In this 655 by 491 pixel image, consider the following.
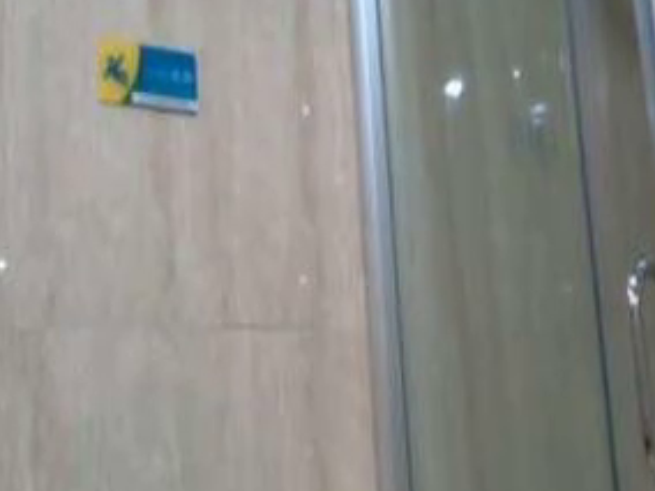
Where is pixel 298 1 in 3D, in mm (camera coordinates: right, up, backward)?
(-39, 262, -1102)

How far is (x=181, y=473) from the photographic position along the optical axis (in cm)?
90.3

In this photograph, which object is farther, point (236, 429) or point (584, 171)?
point (236, 429)

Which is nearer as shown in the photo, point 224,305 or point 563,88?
point 563,88

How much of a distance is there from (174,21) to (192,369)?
1.141ft

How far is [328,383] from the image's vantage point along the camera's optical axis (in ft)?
3.29

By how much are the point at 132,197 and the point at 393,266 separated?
349 mm

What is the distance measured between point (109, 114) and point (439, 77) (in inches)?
17.53

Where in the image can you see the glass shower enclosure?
(526, 213)

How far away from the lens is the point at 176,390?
921 millimetres

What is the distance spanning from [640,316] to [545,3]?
30.2 centimetres

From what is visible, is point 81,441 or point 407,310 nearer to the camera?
point 81,441

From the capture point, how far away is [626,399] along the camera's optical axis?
0.66m

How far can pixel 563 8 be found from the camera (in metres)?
0.78

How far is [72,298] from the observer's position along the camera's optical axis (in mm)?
894

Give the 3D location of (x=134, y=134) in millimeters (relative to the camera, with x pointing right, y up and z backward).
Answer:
(-238, 102, -966)

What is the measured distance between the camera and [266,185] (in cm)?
102.3

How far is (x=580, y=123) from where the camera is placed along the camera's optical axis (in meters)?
0.74
